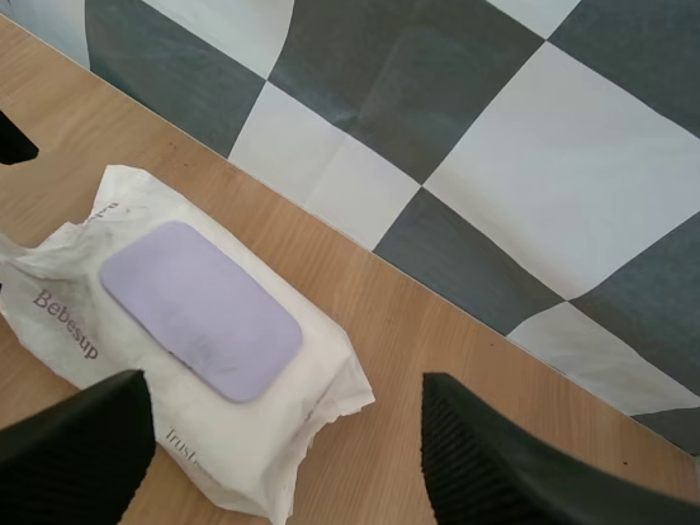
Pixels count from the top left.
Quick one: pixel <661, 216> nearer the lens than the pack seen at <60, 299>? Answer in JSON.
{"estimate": false}
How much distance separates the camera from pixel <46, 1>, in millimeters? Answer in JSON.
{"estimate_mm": 404}
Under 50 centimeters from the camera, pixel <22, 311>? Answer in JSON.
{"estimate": true}
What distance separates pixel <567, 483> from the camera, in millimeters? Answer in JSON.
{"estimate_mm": 67}
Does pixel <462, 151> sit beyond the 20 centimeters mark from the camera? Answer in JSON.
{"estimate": true}
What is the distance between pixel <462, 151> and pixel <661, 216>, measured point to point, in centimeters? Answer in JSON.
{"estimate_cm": 14.4}
